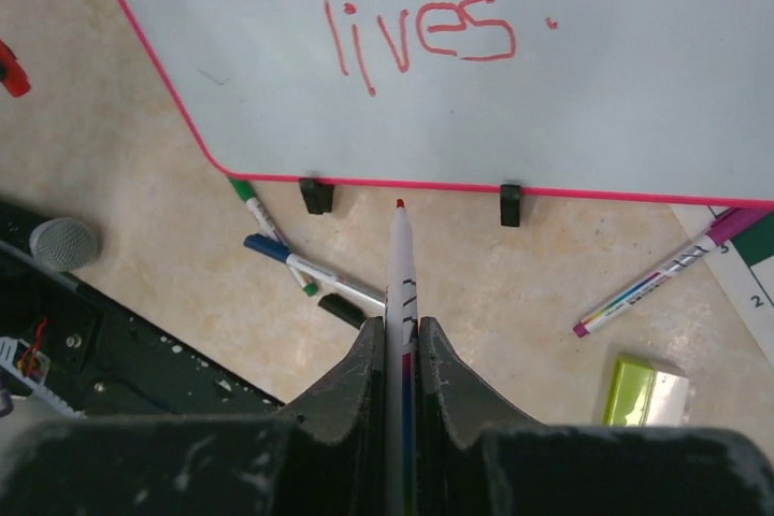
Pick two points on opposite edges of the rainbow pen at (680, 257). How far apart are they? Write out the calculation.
Actual size ≈ 12.8 cm
Opposite edges: (574, 329), (753, 208)
Size in pixels = √((753 - 574)² + (329 - 208)²) = 216 px
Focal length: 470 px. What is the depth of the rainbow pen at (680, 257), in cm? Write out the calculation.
Depth = focal length · actual size / size in pixels = 470 · 12.8 / 216 = 27.9 cm
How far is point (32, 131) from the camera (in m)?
0.502
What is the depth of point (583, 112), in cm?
25.9
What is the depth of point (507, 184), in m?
0.306
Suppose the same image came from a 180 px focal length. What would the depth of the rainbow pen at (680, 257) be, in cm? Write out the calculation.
Depth = focal length · actual size / size in pixels = 180 · 12.8 / 216 = 10.7 cm
